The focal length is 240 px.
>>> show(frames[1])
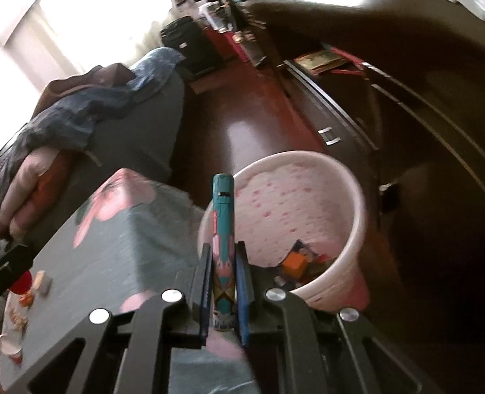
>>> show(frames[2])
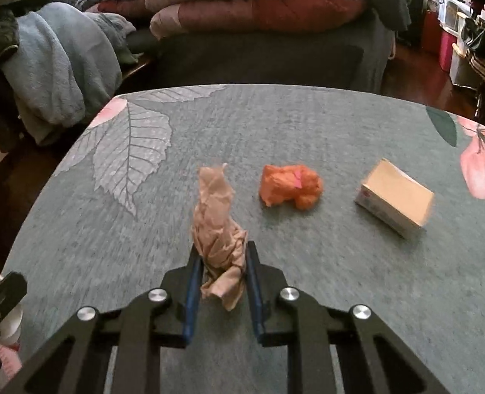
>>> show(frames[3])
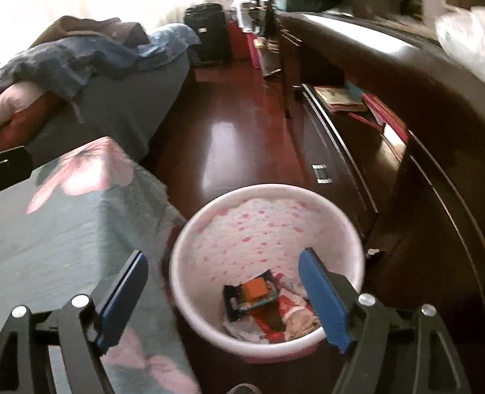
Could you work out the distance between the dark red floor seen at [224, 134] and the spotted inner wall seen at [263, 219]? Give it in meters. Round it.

1.03 m.

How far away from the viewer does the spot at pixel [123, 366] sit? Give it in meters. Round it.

0.12 m.

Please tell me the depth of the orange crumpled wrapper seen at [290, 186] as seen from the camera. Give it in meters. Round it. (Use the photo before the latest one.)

0.15 m.

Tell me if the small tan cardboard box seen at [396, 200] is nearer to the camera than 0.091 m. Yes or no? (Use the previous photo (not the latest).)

No.

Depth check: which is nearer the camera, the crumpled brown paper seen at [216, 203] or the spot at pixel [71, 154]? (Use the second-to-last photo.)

The crumpled brown paper seen at [216, 203].

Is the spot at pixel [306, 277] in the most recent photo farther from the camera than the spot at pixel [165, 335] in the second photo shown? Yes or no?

Yes.

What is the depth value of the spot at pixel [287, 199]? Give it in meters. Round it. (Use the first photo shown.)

0.42 m.

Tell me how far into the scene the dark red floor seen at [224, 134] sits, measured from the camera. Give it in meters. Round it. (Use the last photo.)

1.32 m.

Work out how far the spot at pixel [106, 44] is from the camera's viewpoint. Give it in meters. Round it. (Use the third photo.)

0.59 m.

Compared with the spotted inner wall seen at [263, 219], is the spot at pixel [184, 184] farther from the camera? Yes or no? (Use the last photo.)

Yes.

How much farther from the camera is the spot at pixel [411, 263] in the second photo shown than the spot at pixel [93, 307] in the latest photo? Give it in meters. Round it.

0.06 m.

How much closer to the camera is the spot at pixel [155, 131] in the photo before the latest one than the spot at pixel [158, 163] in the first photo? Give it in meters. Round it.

0.77 m.

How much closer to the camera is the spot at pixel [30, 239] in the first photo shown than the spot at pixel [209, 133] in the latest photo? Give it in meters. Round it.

0.67 m.

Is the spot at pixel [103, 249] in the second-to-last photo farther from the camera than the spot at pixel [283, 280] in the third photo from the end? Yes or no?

No.

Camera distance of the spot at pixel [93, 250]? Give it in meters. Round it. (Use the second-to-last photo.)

0.15 m.

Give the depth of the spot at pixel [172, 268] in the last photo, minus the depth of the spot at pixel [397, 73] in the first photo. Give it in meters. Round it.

0.08 m.

